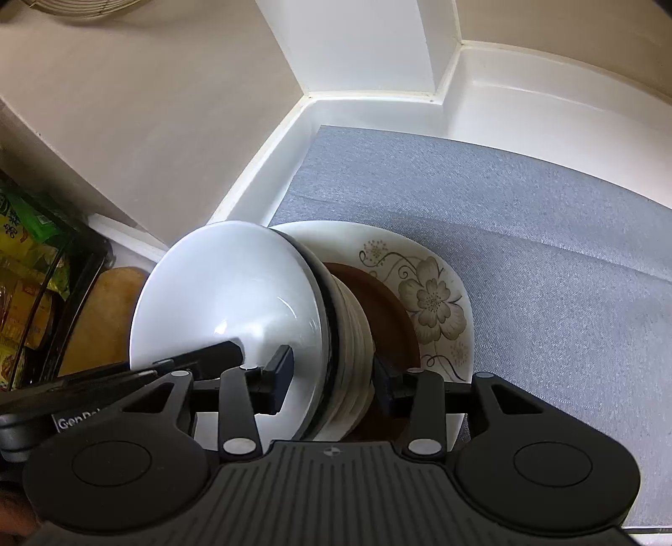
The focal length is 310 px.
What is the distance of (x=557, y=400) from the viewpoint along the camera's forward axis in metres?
0.160

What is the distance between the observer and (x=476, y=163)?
24.5cm

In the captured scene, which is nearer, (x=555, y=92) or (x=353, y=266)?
(x=353, y=266)

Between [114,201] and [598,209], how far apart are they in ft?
1.239

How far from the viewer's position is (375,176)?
268 mm

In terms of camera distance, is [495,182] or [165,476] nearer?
[165,476]

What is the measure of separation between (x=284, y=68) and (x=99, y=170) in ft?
0.673

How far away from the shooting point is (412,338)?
0.187 m

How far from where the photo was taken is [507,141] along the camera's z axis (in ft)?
0.848

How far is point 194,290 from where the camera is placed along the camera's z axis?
150 mm

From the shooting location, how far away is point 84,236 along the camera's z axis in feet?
1.160

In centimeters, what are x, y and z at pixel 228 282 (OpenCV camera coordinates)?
(-5.3, 0.0, 15.0)

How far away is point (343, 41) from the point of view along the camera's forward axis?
0.722 feet

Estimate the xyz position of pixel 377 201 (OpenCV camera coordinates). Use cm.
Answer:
(3.4, -6.9, 25.9)

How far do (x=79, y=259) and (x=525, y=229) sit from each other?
1.876ft

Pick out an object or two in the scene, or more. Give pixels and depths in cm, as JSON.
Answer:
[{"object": "top bowl", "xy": [227, 303], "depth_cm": 15.6}, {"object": "grey mat", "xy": [524, 234], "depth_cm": 20.9}, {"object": "white tray", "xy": [378, 105], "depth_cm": 27.0}, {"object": "brown saucer", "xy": [378, 311], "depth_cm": 20.3}, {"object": "floral plate", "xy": [432, 303], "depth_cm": 18.6}]

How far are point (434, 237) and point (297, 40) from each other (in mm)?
225

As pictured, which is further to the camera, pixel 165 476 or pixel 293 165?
pixel 293 165
